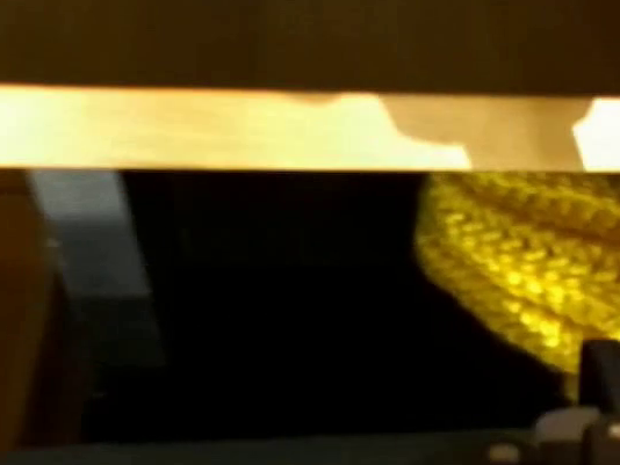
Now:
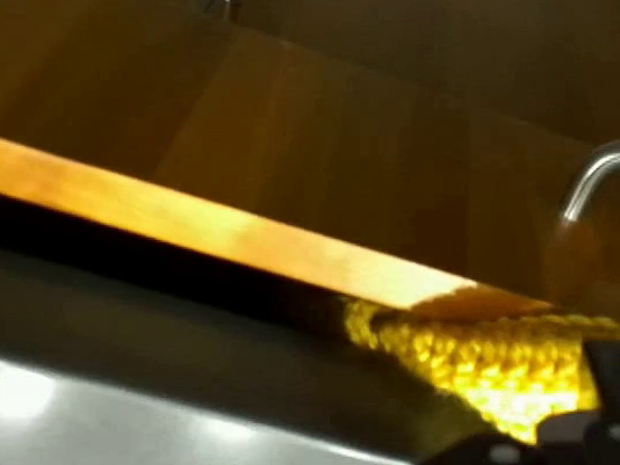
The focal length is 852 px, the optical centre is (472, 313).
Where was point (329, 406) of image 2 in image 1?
out of view
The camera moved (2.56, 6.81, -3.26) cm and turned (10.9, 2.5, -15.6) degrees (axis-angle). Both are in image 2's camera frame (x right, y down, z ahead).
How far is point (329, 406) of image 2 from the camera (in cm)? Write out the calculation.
In image 1: out of view, so can't triangulate
Estimated depth ≈ 24.2 cm
